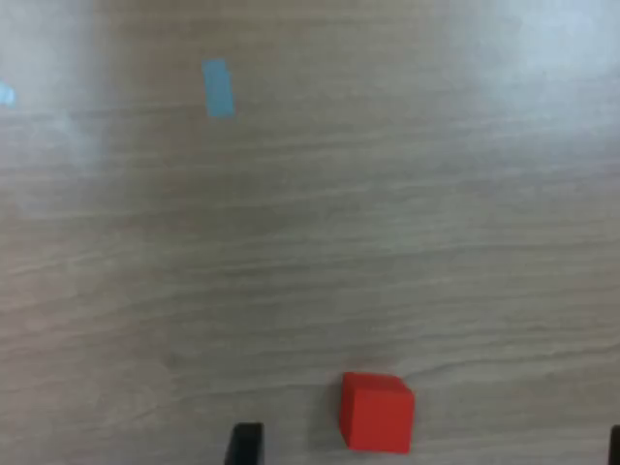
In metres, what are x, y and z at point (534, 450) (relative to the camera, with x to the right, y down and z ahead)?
(0.105, 0.101, 0.279)

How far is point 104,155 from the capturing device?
25.2cm

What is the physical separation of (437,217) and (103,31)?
0.165 metres

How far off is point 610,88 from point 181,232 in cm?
20.5

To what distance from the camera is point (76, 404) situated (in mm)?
256

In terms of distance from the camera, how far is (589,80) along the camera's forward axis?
0.896 feet

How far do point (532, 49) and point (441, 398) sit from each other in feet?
0.537

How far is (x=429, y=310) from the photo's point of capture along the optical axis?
27.1 cm

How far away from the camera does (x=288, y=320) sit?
0.264m

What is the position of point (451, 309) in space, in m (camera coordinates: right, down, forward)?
(0.065, 0.034, 0.272)

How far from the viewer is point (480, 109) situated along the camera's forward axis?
0.269m

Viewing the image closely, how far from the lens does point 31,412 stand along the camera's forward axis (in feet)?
0.833

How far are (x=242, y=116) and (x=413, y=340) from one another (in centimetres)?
12.6

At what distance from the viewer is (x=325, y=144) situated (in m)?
0.262

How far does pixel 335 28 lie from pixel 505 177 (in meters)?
0.101

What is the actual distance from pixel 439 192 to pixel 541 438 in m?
0.125

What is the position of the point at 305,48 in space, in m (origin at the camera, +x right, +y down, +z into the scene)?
(-0.002, -0.081, 0.259)

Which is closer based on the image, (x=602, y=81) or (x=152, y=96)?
(x=152, y=96)

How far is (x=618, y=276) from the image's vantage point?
27.9 centimetres

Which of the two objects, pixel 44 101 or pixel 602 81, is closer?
pixel 44 101

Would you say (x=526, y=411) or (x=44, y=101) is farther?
(x=526, y=411)
